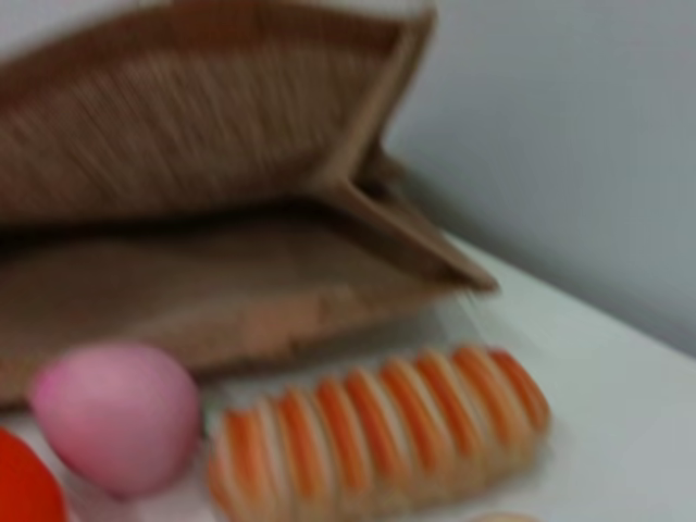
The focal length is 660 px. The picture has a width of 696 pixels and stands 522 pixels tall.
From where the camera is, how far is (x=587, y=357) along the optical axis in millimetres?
403

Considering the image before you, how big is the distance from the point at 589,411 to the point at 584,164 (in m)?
0.184

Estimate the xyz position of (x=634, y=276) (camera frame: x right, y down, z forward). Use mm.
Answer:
(191, 10, 455)

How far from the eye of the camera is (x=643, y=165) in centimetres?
42.6

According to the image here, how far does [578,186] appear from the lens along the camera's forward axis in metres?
0.472

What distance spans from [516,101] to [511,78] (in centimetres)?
1.7

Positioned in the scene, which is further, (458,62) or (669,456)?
(458,62)

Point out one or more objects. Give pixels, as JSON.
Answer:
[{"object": "bread", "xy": [381, 435]}, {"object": "ball", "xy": [114, 412]}]

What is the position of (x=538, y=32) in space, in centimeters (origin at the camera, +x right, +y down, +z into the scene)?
(12.8, -16.1, 46.3)

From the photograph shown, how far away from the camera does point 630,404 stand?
0.365 m

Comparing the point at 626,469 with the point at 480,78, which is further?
the point at 480,78

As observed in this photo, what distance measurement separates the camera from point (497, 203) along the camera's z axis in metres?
0.543

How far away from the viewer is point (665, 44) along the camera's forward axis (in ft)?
1.281

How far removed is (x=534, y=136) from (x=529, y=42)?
0.217ft

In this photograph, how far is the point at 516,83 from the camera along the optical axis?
0.492 m

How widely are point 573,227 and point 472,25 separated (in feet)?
0.574

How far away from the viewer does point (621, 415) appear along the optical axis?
14.02 inches
